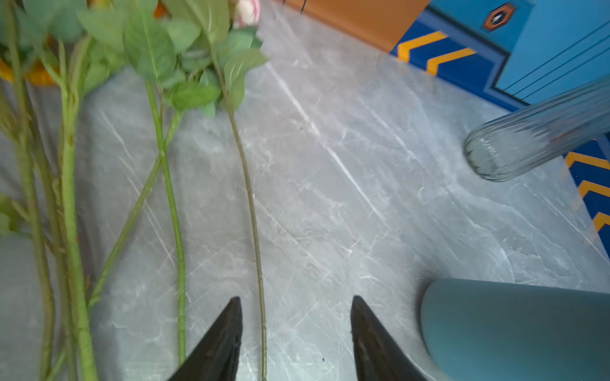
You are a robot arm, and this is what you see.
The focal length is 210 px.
1. Depth estimate for the spot at [225, 222], please. Roughly is fine.
It's 21 cm away.
2. what depth is the spot at [454, 197] at
Roughly is fine.
Approximately 35 cm.
3. How far back is the spot at [299, 101] relative to the spot at [73, 122], as seen by the camera? Roughly is fine.
Approximately 12 cm.
4. Next, the distance between the spot at [454, 197] and the spot at [299, 101]. Roughly is fine.
Around 29 cm, point to point.
5. How far away does the spot at [266, 156] sit from the point where this was shot? Roughly is fine.
Depth: 25 cm.
6. Estimate how far from the lens the spot at [437, 292] is. Roughly is fine.
Close to 24 cm.
